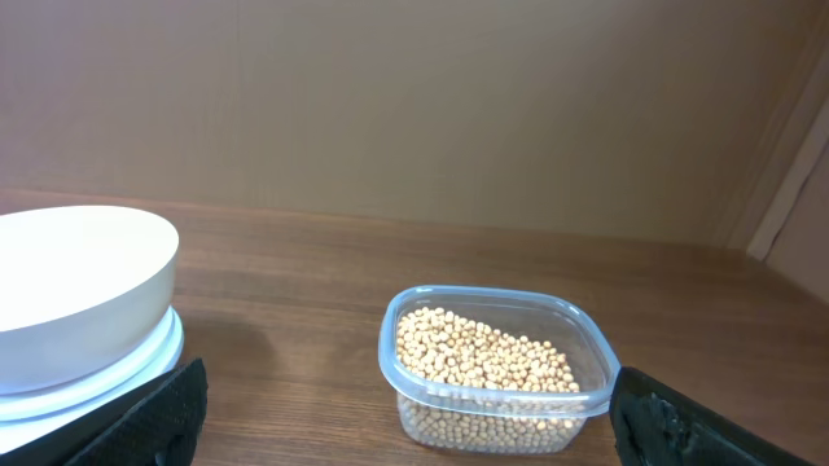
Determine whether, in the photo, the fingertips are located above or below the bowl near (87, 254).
Below
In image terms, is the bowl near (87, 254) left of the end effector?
Yes
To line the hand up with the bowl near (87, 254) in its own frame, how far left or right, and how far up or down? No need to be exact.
Left by 27 cm and down by 9 cm
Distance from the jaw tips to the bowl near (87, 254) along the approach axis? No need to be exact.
24 cm
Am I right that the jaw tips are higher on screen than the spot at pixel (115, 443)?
Yes
